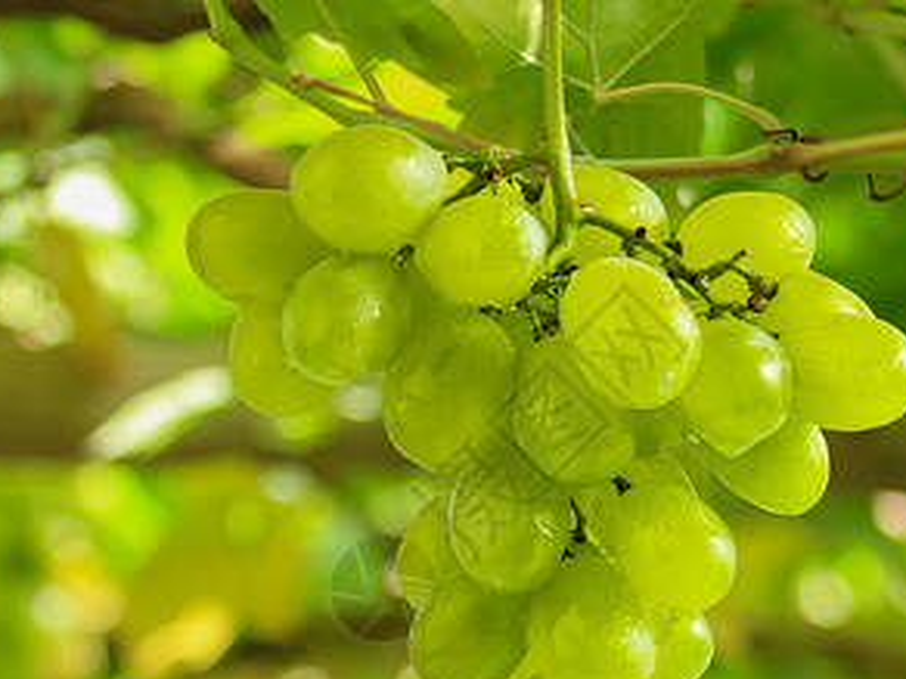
Q1. Tell me how wide the green grape near (448, 386) is.
A1. 0.016 m.

Q2. Sanity check: how long is the green grape near (448, 386) really?
A2. 0.023 m.

Q3. Depth estimate for the grape stem near (684, 268), please.
[a] 0.332 m
[b] 1.320 m
[c] 0.662 m
A3. [a]

Q4. So how far away from us is the green grape near (448, 386) in this picture?
[a] 0.329 m
[b] 0.495 m
A4. [a]

Q5. In the real world, how wide is the grape stem near (684, 268)?
A5. 0.003 m.

